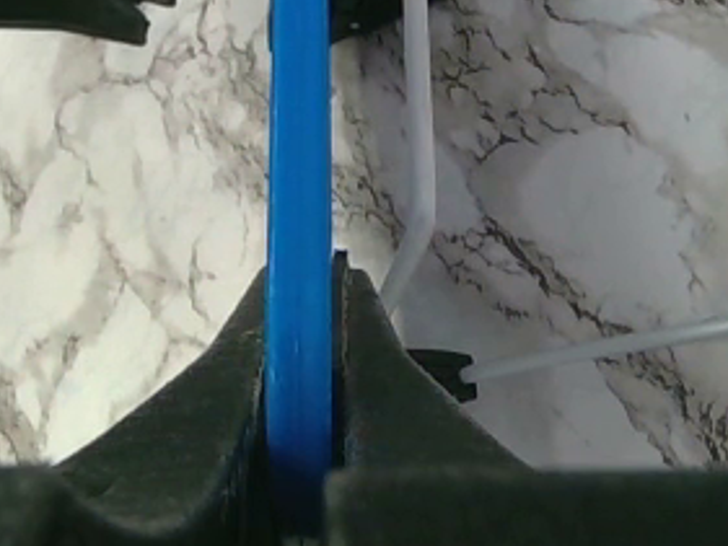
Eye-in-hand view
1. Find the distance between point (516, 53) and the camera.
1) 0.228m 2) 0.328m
2
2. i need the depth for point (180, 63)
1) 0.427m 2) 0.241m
1
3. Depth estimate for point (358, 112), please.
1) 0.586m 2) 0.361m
2
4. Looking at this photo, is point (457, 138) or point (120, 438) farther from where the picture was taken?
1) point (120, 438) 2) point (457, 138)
2
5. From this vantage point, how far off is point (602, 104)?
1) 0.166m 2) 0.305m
2
